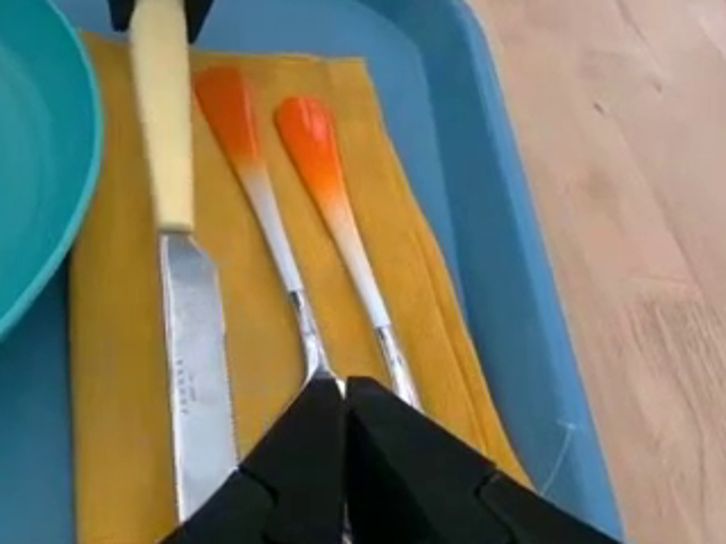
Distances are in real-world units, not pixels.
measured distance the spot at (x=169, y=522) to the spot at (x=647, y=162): 27 cm
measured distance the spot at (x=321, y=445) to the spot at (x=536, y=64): 33 cm
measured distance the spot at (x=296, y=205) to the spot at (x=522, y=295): 8 cm
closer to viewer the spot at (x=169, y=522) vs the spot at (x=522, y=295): the spot at (x=169, y=522)
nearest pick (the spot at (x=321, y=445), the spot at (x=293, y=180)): the spot at (x=321, y=445)
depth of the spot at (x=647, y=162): 35 cm
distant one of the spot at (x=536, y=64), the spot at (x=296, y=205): the spot at (x=536, y=64)
